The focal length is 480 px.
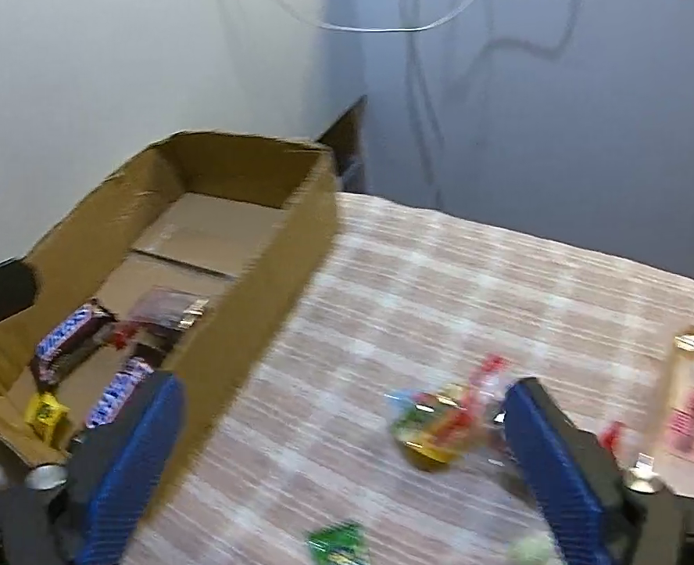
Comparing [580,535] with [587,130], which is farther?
[587,130]

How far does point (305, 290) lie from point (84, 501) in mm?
251

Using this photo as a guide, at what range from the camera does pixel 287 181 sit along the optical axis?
348 millimetres

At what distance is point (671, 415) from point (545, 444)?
146 mm

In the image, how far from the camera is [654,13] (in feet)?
1.480

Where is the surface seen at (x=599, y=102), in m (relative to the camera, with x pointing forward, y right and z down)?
(0.582, 0.361, -0.249)

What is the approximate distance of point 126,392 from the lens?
0.243 metres

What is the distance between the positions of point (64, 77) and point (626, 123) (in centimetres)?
68.8

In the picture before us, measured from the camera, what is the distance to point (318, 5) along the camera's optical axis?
0.593 m

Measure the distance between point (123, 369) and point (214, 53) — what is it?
36.6 centimetres

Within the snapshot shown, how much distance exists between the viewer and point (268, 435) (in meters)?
0.246

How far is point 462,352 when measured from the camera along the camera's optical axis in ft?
0.868

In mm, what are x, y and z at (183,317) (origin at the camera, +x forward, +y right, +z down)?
(259, -91, 20)

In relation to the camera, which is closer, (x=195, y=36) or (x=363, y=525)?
(x=363, y=525)

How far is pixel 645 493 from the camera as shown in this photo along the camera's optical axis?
0.220 ft

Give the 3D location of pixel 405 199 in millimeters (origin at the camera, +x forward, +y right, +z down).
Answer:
(906, 111, -158)

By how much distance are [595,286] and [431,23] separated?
1.706 ft

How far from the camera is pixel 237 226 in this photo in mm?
362

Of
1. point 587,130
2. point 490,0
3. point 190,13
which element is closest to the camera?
point 190,13

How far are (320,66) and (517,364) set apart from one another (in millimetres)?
548

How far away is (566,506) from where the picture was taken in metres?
0.076

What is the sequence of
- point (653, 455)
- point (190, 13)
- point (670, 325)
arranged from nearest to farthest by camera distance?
point (653, 455)
point (670, 325)
point (190, 13)

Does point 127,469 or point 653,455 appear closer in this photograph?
point 127,469
